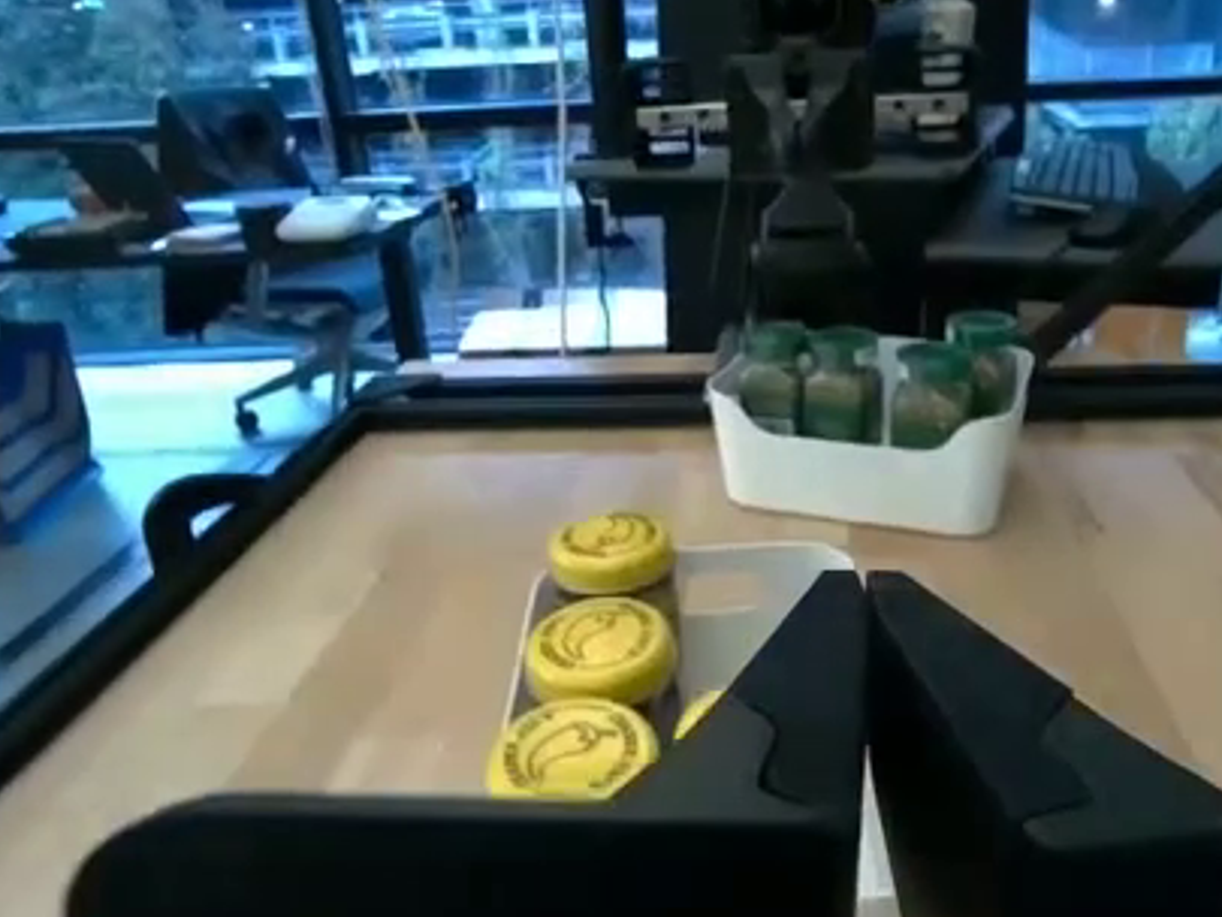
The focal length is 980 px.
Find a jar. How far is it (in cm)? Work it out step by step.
Position in the image: (930, 408)
Edges: (930, 345), (930, 447)
Size in pixels = 447 - 345 = 102 px
Real size ≈ 6.3 cm
Depth = focal length * real size / size in pixels = 980 * 6.3 / 102 = 60.5 cm
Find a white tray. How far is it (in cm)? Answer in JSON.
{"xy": [870, 484], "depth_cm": 60.5}
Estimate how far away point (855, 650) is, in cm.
8.3
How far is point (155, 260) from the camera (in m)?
1.950
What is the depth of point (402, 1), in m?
3.258
